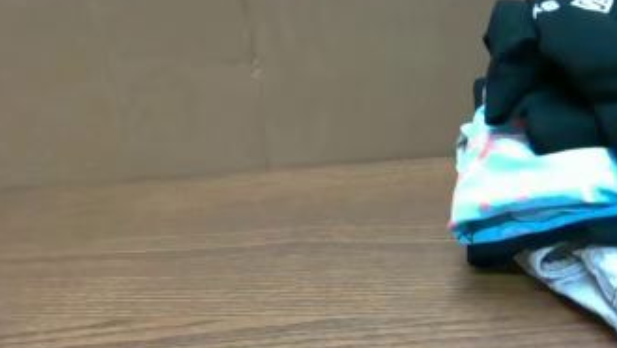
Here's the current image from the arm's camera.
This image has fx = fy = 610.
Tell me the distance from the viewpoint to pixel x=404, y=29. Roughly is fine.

563 mm

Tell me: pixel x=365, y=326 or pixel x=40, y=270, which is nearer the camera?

Pixel x=365, y=326

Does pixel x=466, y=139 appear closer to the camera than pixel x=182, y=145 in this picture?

Yes

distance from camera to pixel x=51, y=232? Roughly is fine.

576 mm

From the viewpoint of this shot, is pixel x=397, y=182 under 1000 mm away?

Yes

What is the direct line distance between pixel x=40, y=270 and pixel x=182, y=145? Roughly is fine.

201 mm

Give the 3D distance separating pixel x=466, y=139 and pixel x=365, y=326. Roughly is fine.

155 mm

